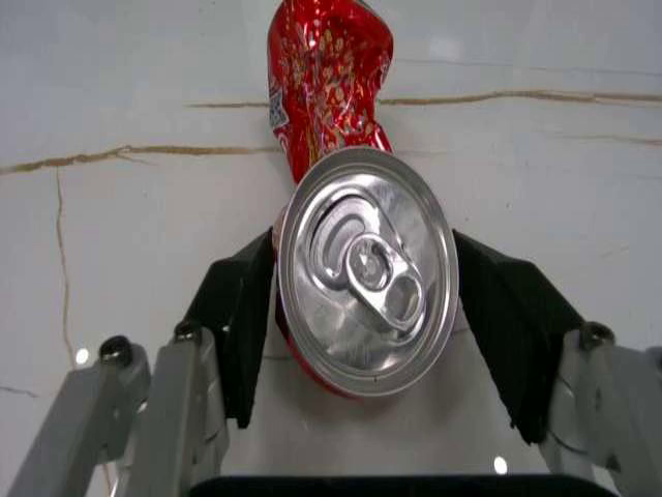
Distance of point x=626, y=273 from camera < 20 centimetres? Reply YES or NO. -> YES
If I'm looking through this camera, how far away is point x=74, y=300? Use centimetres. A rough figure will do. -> 12 centimetres
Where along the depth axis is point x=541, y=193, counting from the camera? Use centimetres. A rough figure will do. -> 15 centimetres
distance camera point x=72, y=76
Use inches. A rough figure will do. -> 8 inches
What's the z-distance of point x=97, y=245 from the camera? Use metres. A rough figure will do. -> 0.14 metres
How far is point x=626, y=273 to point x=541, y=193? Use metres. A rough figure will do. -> 0.04 metres
